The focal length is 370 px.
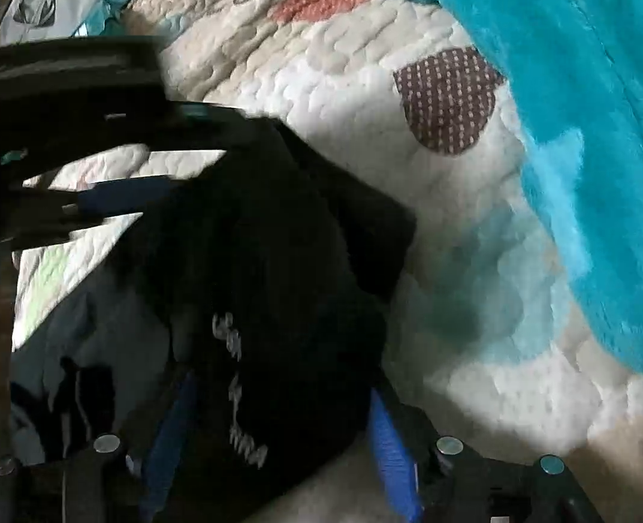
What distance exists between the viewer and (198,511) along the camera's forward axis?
10.5cm

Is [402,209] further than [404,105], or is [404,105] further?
[404,105]

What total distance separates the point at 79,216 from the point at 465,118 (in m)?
0.190

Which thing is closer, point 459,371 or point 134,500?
point 134,500

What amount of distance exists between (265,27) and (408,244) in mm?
223

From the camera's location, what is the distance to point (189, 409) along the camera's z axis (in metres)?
0.098

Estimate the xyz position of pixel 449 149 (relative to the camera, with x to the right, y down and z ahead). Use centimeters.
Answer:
(5.7, -4.9, 15.0)

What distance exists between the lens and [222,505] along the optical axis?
10.8cm

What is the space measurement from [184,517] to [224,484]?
0.070 feet

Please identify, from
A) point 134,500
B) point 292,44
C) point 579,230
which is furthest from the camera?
point 292,44

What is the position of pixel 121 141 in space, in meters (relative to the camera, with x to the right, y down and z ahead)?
(-0.067, -0.042, 0.108)

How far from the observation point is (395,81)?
0.181 meters

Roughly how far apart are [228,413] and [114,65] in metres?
0.115

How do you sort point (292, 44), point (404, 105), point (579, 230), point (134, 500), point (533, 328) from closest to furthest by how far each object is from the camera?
1. point (134, 500)
2. point (579, 230)
3. point (533, 328)
4. point (404, 105)
5. point (292, 44)

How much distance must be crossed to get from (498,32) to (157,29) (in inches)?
18.91

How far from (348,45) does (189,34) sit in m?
0.263

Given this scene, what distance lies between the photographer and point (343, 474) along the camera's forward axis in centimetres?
11.0

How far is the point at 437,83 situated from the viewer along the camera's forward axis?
0.167 m

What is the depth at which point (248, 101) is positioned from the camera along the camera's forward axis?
0.790ft

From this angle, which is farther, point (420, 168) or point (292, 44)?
point (292, 44)

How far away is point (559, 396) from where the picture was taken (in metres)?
0.093

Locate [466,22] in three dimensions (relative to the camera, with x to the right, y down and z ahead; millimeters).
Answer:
(66, -103, 127)

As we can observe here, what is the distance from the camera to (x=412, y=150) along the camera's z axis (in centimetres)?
16.0
